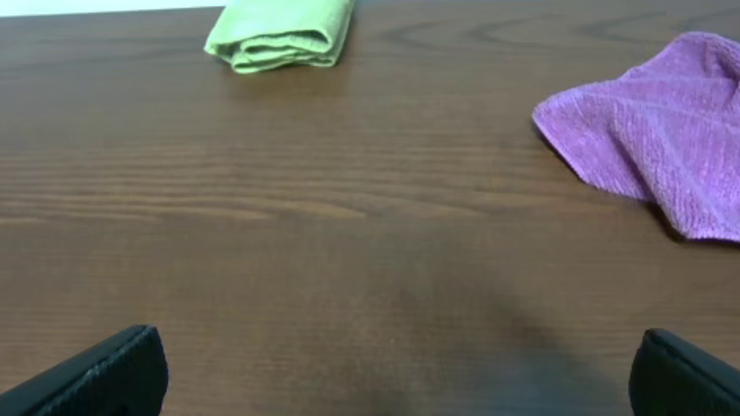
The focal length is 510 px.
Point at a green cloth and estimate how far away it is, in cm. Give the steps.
Pixel: (280, 29)
Endpoints: (211, 33), (347, 22)
Size in pixels = sqrt((347 - 211)**2 + (33 - 22)**2) = 136 px
Physical size ~ 12.6 cm
Distance = focal length * physical size / size in pixels = 510 * 12.6 / 136 = 47.2 cm
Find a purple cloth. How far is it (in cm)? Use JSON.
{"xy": [737, 132], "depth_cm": 34.6}
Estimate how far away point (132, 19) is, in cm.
59.5
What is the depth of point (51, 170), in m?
0.39
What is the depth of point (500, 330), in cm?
26.1
